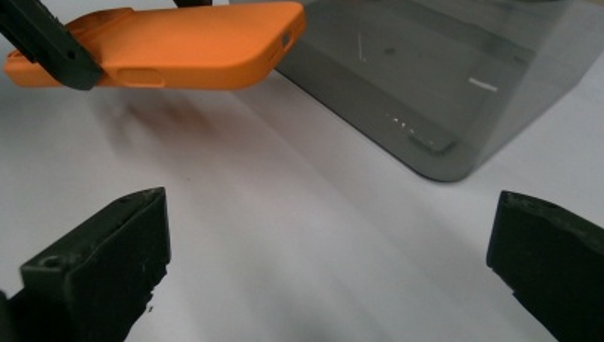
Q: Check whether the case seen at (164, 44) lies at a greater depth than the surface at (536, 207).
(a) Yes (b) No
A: (a)
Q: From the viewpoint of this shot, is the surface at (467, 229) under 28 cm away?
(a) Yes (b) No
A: (a)
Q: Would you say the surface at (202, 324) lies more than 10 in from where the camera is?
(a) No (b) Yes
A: (a)
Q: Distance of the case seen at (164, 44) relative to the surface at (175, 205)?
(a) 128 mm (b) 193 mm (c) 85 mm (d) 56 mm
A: (c)
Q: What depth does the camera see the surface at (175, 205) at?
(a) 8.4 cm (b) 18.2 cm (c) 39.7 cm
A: (b)
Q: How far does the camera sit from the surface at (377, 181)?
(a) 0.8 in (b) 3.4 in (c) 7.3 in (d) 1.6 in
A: (c)
